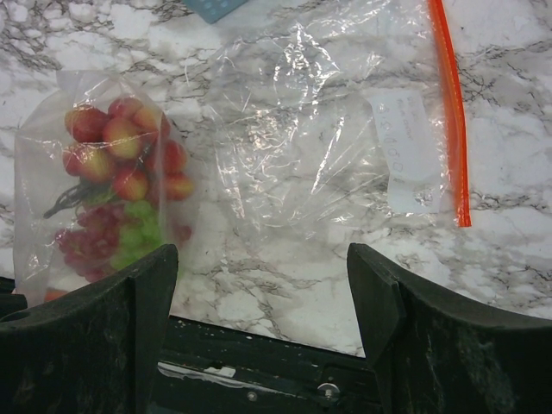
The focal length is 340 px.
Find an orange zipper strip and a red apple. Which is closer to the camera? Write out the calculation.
Orange zipper strip: pixel (454, 118), depth: about 35.6 cm
Red apple: pixel (122, 134), depth: about 31.1 cm
Depths: 31.1 < 35.6
Answer: red apple
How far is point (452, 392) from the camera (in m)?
0.067
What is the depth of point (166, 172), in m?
0.369
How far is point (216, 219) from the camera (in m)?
0.416
